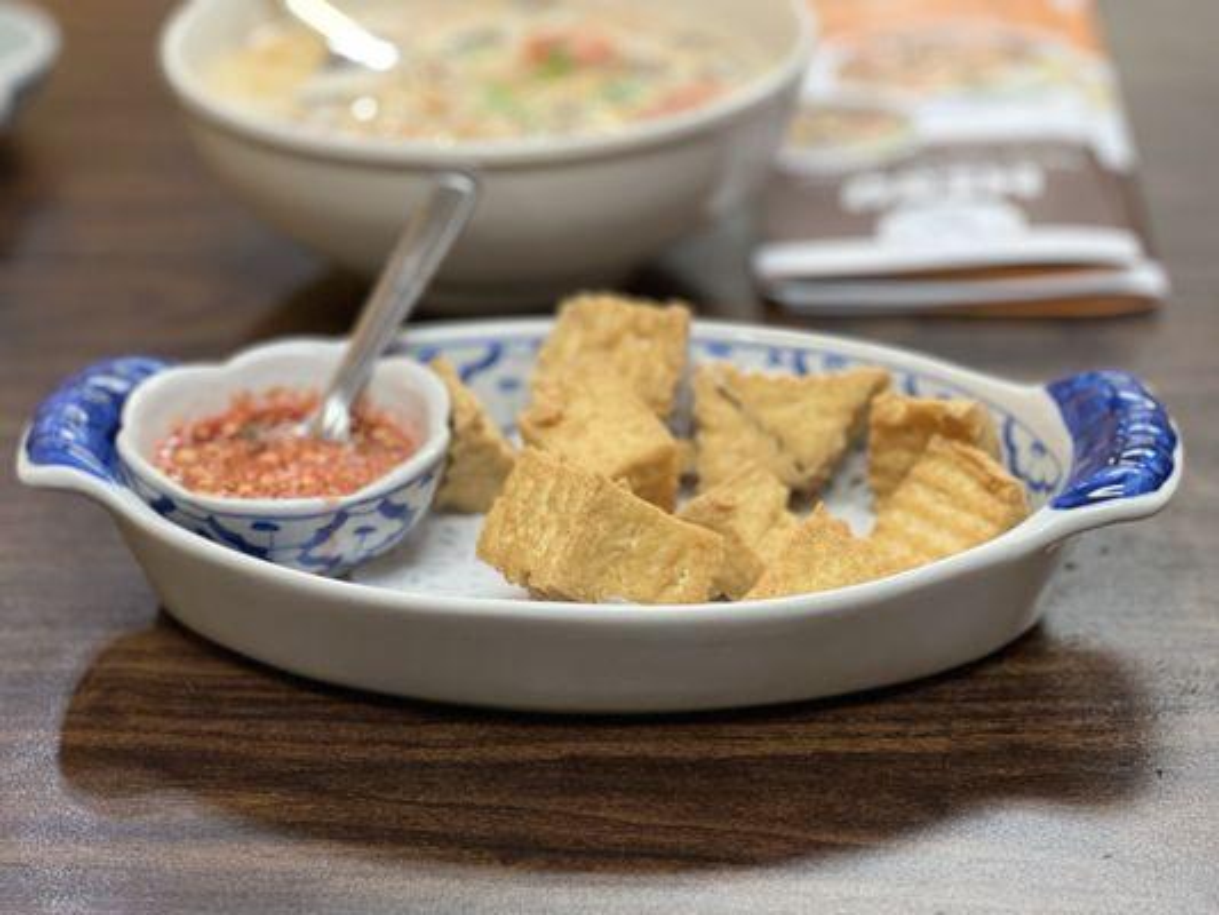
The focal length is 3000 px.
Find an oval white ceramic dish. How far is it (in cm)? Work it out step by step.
Position in the image: (650, 650)
Edge pixels: (28, 476), (1162, 504)
Apparent span = sqrt((1162 - 28)**2 + (504 - 476)**2) = 1134 px
Real span ~ 25.9 cm
Distance from the camera = focal length * real span / apparent span = 3000 * 25.9 / 1134 = 68.5 cm
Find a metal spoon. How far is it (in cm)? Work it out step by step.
Position in the image: (394, 298)
Edge pixels: (316, 438), (463, 172)
Apparent span = sqrt((463 - 316)**2 + (438 - 172)**2) = 304 px
Real span ~ 8.0 cm
Distance from the camera = focal length * real span / apparent span = 3000 * 8.0 / 304 = 78.9 cm
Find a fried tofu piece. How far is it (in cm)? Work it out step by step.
Position in the image: (593, 538)
Edge pixels: (490, 511), (716, 573)
Apparent span = sqrt((716 - 490)**2 + (573 - 511)**2) = 234 px
Real span ~ 5.4 cm
Distance from the camera = focal length * real span / apparent span = 3000 * 5.4 / 234 = 69.2 cm
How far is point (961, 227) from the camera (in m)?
0.92
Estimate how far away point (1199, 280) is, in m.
0.92
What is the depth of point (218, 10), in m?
0.94
